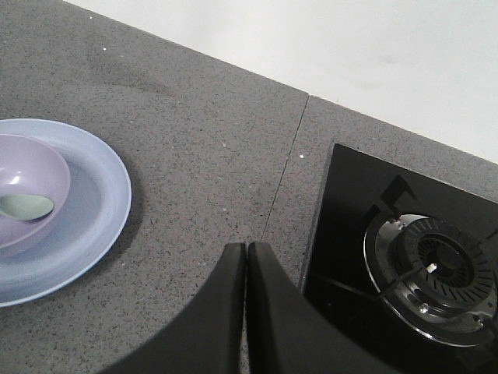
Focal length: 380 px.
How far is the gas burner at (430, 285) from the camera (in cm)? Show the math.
Physical span ~ 13.6 cm
Opposite edges: (430, 217), (430, 338)
Span in the image = 338 - 217 = 121 px
Distance from the camera = focal length * physical span / span in the image = 380 * 13.6 / 121 = 42.7 cm
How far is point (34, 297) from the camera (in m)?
0.320
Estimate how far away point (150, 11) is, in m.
0.636
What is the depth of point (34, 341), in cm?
32.2
